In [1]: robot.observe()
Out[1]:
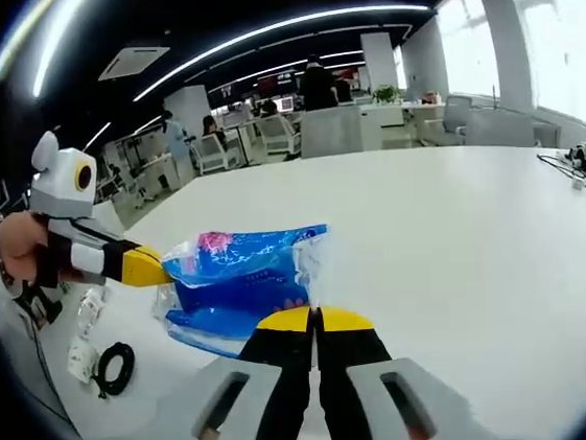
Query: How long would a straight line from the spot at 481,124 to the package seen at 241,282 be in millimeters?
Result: 1339
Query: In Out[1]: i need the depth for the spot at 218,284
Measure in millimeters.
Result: 148
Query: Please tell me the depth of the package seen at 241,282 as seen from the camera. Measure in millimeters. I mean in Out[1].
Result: 143
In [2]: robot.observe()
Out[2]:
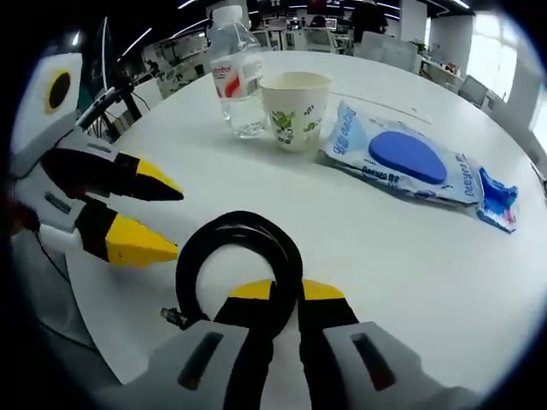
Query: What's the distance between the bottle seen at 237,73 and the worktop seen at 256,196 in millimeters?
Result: 132
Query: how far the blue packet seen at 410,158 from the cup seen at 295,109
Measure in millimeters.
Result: 143
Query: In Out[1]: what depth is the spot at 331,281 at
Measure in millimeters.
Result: 326
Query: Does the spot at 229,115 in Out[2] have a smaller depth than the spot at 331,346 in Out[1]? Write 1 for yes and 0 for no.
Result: 0
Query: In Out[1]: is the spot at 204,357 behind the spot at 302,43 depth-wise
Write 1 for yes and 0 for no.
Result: 0
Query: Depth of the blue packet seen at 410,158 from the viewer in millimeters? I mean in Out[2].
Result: 169
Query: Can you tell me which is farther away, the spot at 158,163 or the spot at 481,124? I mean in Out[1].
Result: spot at 158,163
